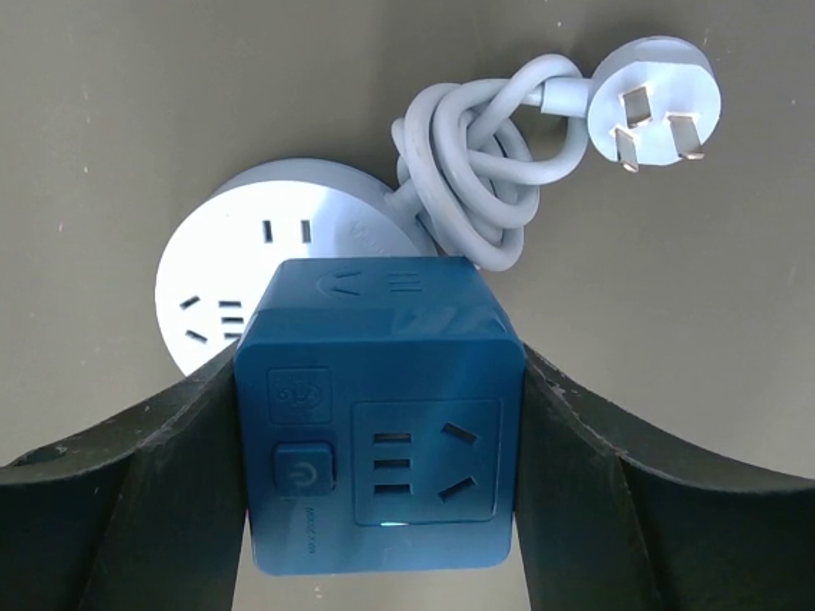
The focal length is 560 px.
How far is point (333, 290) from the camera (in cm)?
13.2
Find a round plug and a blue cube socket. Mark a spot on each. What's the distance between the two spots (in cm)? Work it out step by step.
Round plug: pixel (653, 95), depth: about 16.4 cm
Blue cube socket: pixel (379, 367), depth: about 10.9 cm
Difference across the image: about 10.6 cm
Depth difference = 16.4 - 10.9 = 5.5 cm
Straight-line distance = sqrt(difference across the image^2 + depth difference^2) = sqrt(10.6^2 + 5.5^2) = 11.9 cm
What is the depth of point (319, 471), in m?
0.113
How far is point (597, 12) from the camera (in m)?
0.174
